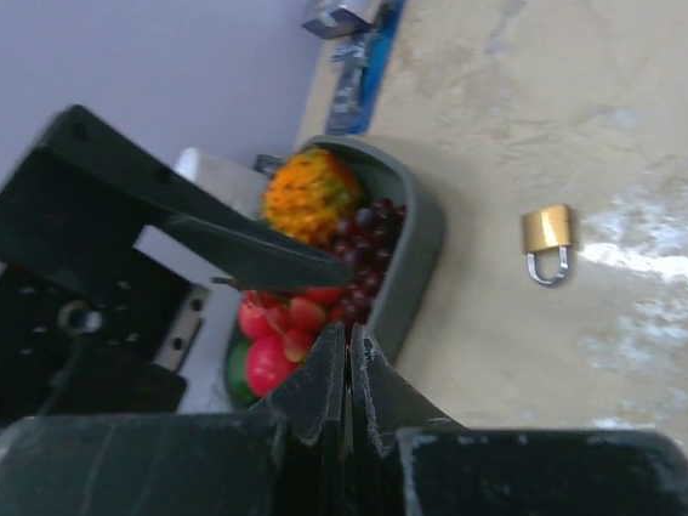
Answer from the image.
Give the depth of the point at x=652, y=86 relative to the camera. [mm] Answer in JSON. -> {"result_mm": 321}
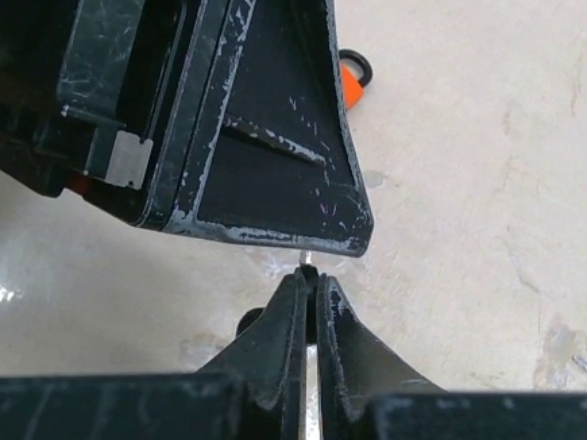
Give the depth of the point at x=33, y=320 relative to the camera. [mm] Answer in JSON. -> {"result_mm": 255}
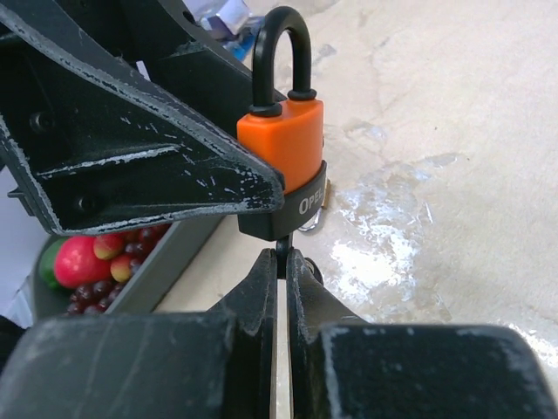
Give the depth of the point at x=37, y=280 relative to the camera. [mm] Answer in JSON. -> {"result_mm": 492}
